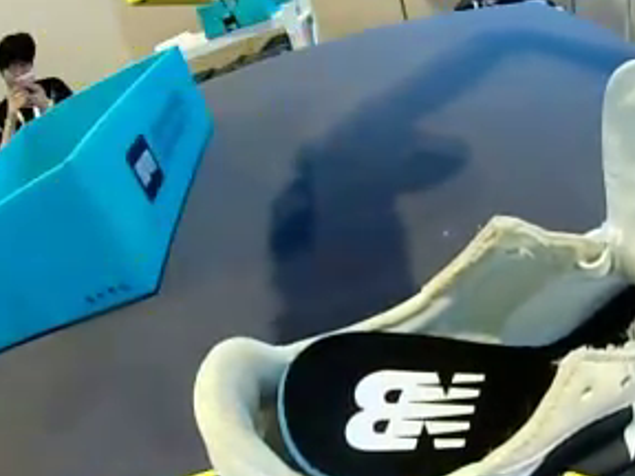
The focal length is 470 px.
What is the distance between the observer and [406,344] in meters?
0.161

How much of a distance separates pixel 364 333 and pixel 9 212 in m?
0.323

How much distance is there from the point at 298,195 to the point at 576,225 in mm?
245

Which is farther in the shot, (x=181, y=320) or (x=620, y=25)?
(x=620, y=25)

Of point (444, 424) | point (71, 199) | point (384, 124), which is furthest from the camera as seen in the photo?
point (384, 124)

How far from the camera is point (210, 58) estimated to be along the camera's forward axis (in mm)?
2231

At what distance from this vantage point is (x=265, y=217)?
0.423 m

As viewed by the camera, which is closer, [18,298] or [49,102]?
[18,298]

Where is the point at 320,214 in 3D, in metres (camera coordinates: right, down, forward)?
(0.003, -0.020, 0.397)

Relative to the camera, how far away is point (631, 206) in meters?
0.128

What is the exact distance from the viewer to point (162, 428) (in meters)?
0.273

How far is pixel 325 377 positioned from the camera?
0.149 meters

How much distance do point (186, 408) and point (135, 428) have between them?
0.042 meters

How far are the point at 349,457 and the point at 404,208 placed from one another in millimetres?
262

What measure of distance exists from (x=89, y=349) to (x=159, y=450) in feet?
0.490

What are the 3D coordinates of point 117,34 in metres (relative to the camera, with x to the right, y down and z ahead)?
(-1.173, -1.187, 2.332)

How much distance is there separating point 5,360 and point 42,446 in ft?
0.533

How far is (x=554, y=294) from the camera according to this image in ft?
0.500

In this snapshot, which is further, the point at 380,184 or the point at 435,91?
the point at 435,91

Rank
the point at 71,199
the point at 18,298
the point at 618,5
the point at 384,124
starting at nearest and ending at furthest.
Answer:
1. the point at 71,199
2. the point at 18,298
3. the point at 384,124
4. the point at 618,5

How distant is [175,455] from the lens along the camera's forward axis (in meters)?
0.254

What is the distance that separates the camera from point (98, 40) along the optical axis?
227.5 centimetres

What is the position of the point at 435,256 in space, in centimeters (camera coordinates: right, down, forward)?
(8.1, 1.2, 31.4)
